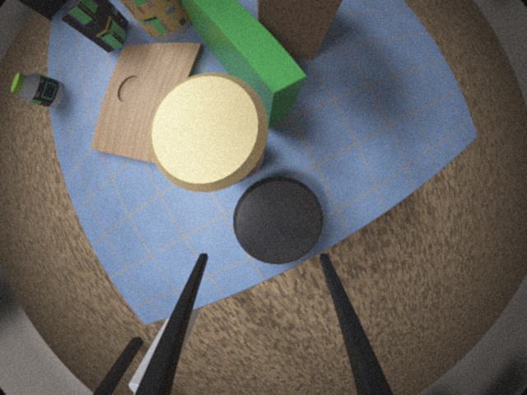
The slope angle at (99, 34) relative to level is 90°.
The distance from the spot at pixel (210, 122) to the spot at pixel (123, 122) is 0.195 meters.
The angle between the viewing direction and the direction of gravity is 7°.
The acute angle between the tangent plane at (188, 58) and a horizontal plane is 0°.
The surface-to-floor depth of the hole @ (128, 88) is 0.004 meters.
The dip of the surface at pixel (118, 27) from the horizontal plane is 90°.
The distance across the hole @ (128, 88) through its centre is 0.036 meters.
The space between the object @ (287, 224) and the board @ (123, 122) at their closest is 0.091 meters.
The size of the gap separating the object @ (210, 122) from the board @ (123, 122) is 0.050 meters.
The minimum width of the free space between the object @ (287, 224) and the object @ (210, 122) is 0.007 meters.
